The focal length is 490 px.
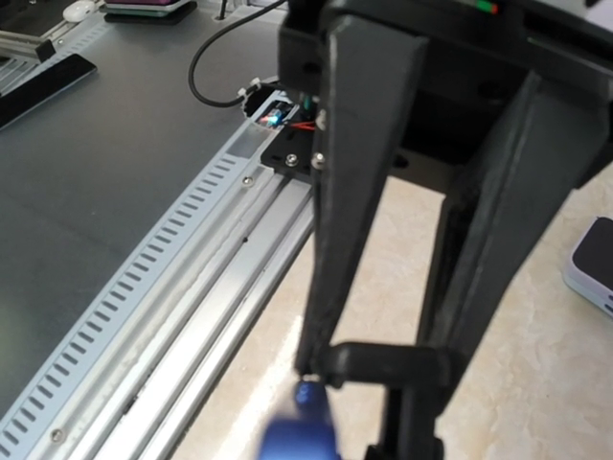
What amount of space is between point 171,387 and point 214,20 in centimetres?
54.0

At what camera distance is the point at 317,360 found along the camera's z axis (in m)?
0.101

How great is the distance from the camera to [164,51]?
635 millimetres

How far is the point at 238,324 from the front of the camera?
37.1 centimetres

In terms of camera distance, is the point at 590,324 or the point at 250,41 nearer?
the point at 590,324

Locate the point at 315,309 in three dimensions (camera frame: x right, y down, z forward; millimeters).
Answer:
(3, 16, 100)

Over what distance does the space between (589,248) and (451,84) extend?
31.5 cm

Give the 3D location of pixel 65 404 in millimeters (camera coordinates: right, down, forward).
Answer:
(-179, 132, 337)

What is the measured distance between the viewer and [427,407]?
93mm

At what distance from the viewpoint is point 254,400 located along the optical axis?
1.094ft

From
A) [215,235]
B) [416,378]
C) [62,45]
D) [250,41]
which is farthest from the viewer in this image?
[62,45]

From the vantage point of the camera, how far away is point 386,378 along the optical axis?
0.310ft

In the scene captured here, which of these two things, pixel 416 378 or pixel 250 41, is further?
pixel 250 41

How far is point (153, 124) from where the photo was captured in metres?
0.534

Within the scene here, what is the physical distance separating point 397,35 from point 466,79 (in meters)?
0.020

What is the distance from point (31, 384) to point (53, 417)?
0.038m

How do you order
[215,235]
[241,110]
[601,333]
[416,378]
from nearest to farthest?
1. [416,378]
2. [601,333]
3. [215,235]
4. [241,110]

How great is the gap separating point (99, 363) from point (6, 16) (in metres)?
3.317

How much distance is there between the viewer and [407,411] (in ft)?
0.308

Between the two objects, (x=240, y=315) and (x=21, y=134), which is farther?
(x=21, y=134)

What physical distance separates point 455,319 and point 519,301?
11.84 inches

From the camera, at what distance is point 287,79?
0.142 metres

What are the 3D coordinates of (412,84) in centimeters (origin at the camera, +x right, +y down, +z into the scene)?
(2.3, -3.1, 10.0)
